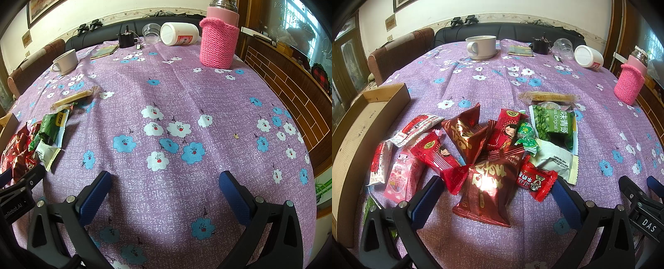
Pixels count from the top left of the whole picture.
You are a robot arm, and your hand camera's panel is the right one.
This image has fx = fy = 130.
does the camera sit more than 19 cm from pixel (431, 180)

Nope

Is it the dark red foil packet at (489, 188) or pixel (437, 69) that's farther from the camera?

Pixel (437, 69)

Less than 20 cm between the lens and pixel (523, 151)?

Yep

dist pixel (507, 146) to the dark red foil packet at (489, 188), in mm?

44 mm

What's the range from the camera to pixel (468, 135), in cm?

11.2 cm

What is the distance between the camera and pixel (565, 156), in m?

0.105 m

